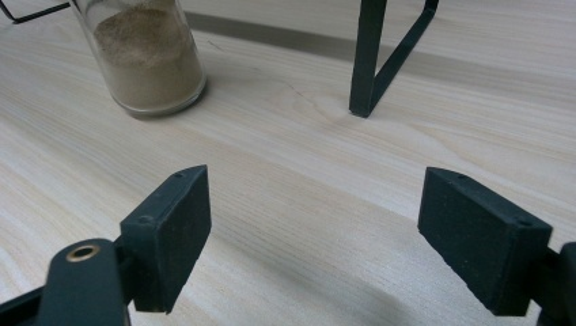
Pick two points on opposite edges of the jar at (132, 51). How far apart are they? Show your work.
Actual size ≈ 3.1 cm
Opposite edges: (99, 66), (187, 27)
Size in the image = sqrt((187 - 99)^2 + (66 - 27)^2) = 96 px
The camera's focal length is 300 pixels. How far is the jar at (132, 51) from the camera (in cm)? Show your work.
Depth = focal length * actual size / size in the image = 300 * 3.1 / 96 = 9.7 cm
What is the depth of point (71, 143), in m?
0.098
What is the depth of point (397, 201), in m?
0.075
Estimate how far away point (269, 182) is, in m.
0.081
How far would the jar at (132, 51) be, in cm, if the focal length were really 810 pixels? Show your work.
Depth = focal length * actual size / size in the image = 810 * 3.1 / 96 = 26.2 cm
